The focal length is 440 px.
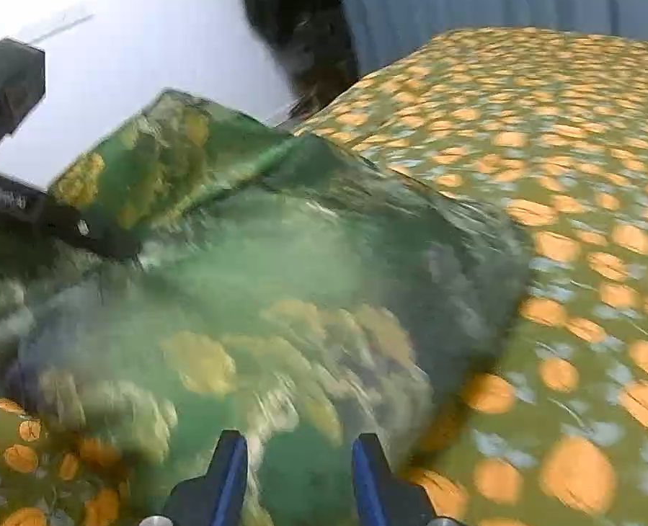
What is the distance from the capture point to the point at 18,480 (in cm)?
28.5

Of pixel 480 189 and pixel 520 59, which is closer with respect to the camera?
pixel 480 189

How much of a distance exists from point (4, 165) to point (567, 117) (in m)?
1.780

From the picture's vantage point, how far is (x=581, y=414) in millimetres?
250

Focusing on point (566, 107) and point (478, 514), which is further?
point (566, 107)

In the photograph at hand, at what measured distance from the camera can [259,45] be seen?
2.272m

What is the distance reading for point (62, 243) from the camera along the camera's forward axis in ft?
0.742

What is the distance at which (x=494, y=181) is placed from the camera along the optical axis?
20.99 inches

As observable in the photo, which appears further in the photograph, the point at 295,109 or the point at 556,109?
the point at 295,109

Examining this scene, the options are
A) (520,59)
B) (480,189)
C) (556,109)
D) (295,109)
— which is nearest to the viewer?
(480,189)

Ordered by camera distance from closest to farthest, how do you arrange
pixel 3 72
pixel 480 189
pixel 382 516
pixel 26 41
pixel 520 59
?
1. pixel 382 516
2. pixel 3 72
3. pixel 480 189
4. pixel 520 59
5. pixel 26 41

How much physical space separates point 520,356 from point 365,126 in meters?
0.585

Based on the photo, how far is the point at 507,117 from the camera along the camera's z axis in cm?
70.4

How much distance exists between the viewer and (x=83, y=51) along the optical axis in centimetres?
148.8

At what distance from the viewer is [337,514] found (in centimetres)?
18.7

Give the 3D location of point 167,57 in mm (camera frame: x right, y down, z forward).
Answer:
(-711, -996, 1839)

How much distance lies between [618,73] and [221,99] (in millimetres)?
1845

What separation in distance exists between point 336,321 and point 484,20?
2.336m

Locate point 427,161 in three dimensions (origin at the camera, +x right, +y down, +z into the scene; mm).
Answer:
(148, -147, 610)

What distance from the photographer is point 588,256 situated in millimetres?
386

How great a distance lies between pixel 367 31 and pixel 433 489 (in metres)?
2.678

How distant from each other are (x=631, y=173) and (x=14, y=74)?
0.676 m

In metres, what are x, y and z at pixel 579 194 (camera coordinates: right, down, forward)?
(0.316, -0.094, 0.480)
